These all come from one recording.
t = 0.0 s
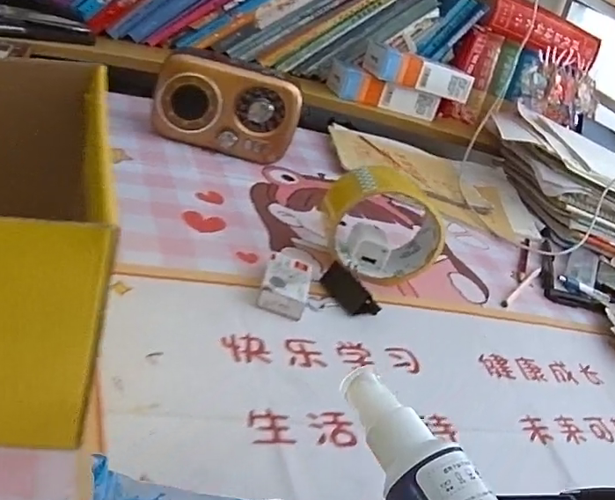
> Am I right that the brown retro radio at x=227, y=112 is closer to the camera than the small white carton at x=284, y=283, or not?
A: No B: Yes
A
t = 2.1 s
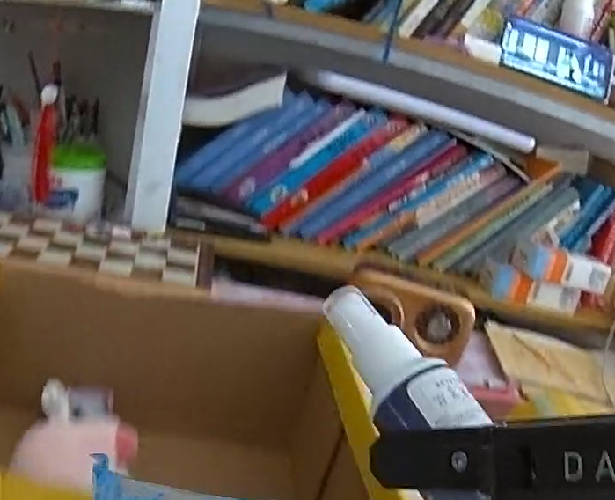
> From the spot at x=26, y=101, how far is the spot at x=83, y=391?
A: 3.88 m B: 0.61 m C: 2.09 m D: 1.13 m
B
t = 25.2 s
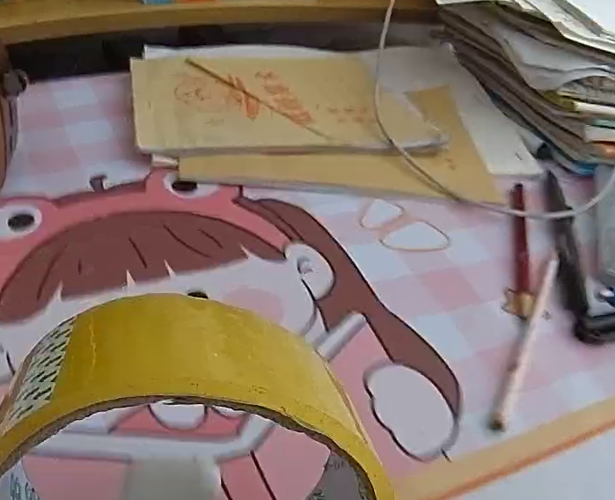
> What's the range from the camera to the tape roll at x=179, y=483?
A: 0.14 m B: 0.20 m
A
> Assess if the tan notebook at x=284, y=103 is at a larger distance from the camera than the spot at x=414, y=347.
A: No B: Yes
B
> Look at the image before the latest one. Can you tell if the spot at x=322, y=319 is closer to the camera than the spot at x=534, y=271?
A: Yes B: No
A
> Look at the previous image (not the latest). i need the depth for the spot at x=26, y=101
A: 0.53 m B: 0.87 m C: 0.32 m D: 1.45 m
B
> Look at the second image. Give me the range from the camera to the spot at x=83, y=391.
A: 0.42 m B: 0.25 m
A
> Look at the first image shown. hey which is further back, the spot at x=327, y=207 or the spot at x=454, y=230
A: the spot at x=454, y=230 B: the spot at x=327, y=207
A
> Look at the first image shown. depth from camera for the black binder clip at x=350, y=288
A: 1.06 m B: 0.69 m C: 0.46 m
C
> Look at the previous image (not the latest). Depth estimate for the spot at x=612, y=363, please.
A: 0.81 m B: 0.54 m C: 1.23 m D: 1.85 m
A
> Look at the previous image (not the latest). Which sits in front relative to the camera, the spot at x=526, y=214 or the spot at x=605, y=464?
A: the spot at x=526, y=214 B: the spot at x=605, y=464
B
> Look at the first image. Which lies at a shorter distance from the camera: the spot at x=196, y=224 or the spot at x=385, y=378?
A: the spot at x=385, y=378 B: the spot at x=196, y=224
A
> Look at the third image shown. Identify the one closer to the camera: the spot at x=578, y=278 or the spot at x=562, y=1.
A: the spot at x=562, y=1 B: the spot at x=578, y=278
B
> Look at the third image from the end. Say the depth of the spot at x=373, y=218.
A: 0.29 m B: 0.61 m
B
